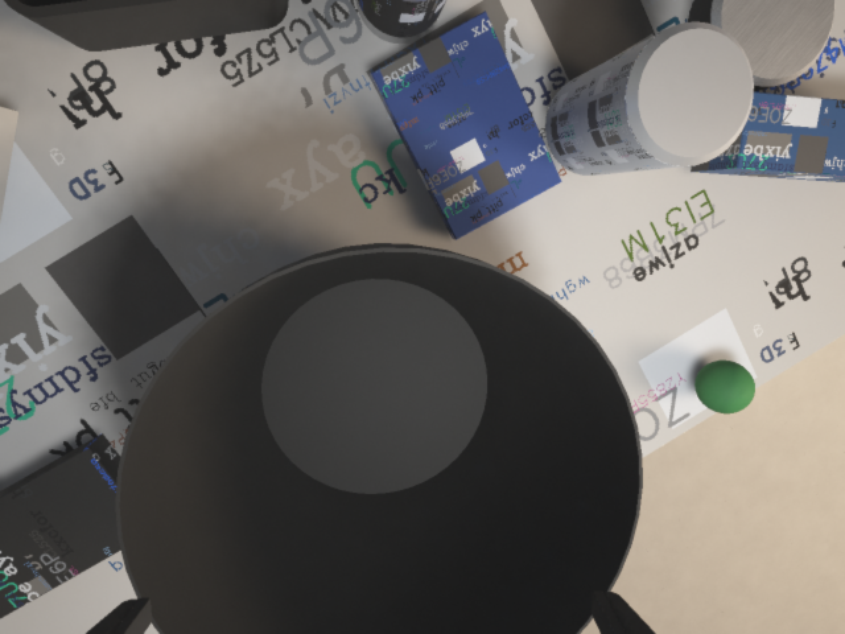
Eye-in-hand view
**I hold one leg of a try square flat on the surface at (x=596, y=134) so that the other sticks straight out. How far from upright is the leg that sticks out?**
90 deg

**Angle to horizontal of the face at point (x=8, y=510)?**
0 deg

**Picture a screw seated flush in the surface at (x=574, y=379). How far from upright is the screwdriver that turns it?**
83 deg

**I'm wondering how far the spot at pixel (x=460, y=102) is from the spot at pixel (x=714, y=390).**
27.0 cm

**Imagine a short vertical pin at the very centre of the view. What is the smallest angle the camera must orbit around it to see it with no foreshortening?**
76 deg

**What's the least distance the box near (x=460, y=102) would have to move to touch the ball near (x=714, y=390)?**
17.8 cm

